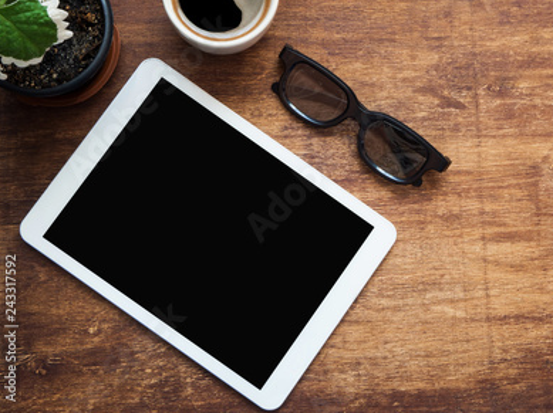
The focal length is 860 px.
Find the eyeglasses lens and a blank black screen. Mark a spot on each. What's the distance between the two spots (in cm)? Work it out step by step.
Eyeglasses lens: at (394, 149), depth ≈ 66.1 cm
Blank black screen: at (209, 233), depth ≈ 65.3 cm
Offset across the image ≈ 15.4 cm
Depth offset = 66.1 − 65.3 = 0.8 cm
Total distance = √(offset across the image² + depth offset²) = √(15.4² + 0.8²) = 15.4 cm
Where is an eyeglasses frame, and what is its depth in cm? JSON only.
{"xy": [358, 117], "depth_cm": 65.8}
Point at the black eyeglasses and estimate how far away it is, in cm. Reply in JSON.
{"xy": [374, 125], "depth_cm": 65.7}
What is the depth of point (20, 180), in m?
0.647
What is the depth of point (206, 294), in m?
0.651
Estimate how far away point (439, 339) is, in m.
0.667
